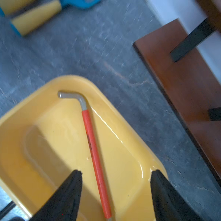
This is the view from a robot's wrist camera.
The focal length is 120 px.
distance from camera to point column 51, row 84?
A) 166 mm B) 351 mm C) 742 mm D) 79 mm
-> A
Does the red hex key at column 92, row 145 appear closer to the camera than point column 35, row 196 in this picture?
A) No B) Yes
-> A
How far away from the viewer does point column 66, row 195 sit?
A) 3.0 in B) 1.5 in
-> A
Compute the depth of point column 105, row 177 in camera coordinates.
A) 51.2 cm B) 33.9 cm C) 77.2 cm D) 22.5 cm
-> D
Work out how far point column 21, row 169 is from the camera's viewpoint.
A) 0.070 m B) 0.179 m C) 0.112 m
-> B
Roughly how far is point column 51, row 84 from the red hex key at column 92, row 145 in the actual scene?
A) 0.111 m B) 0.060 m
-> A
